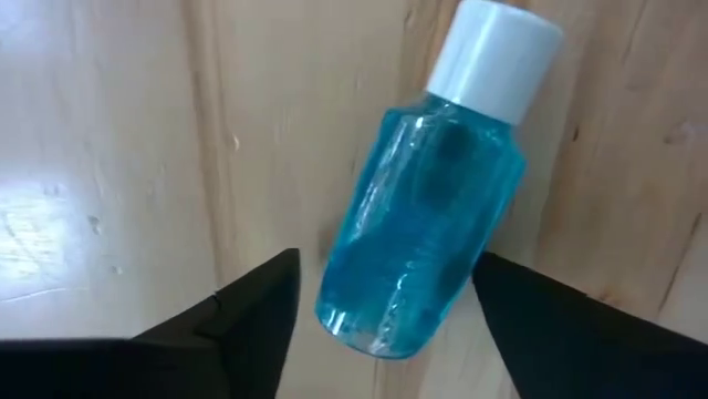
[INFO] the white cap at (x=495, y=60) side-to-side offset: right 21 mm
